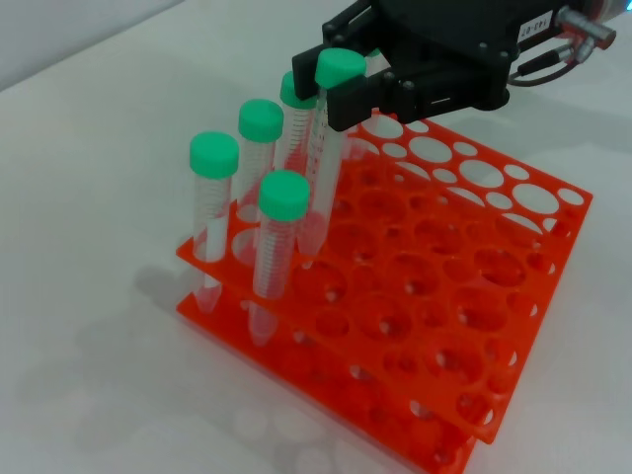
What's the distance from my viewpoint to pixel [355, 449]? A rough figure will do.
Approximately 11 in.
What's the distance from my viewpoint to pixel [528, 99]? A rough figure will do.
Approximately 22 in.
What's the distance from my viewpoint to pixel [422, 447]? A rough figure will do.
Approximately 11 in.
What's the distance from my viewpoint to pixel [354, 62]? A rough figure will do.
Approximately 10 in.
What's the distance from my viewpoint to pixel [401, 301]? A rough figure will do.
Approximately 12 in.
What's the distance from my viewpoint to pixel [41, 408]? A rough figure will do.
Approximately 11 in.
